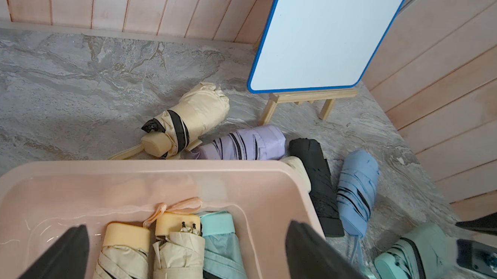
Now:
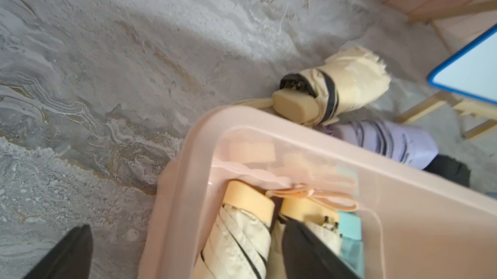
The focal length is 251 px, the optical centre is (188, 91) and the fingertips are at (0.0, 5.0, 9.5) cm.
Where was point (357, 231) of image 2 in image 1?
[230, 225]
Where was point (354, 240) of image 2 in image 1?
[227, 234]
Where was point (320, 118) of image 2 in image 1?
[175, 146]
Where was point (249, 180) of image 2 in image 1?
[122, 218]
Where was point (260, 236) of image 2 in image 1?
[133, 262]
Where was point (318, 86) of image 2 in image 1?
[166, 123]
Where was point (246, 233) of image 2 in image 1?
[119, 264]
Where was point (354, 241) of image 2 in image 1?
[228, 235]
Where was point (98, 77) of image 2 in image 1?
out of view
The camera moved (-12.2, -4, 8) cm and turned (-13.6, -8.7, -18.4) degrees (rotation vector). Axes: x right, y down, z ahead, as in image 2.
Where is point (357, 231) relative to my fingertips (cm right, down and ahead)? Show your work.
Same point in image 1: (230, 225)
Lens distortion: small
With the camera's turn undone = (230, 225) rotated by (13.6, 8.7, 18.4) degrees = (231, 170)
Parallax in x = 231 - 357 = -126 px
Pixels from centre = 231 - 188 = 43 px
Depth = (focal length × move right - pixels from centre × move ahead) / parallax = (251 × (-12.2) - 43 × 8) / (-126) = (-3062.2 - 344) / (-126) = -3406.2 / (-126) = 27.0 cm
Right of the camera ≈ 18.3 cm
Down from the camera ≈ 14.1 cm
Offset = (right, down, depth) - fingertips = (18.3, 14.1, 27.0) - (0.0, 5.0, 9.5) = (18.3, 9.1, 17.5) cm
Between the fingers? no
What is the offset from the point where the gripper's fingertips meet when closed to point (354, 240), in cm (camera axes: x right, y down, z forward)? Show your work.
Same point in image 1: (227, 234)
Lens distortion: small
With the camera's turn undone = (227, 234) rotated by (13.6, 8.7, 18.4) degrees = (226, 176)
Parallax in x = 226 - 354 = -128 px
Pixels from centre = 226 - 188 = 38 px
Depth = (focal length × move right - pixels from centre × move ahead) / parallax = (251 × (-12.2) - 38 × 8) / (-128) = (-3062.2 - 304) / (-128) = -3366.2 / (-128) = 26.3 cm
Right of the camera ≈ 17.5 cm
Down from the camera ≈ 14.6 cm
Offset = (right, down, depth) - fingertips = (17.5, 14.6, 26.3) - (0.0, 5.0, 9.5) = (17.5, 9.6, 16.8) cm
Between the fingers? no
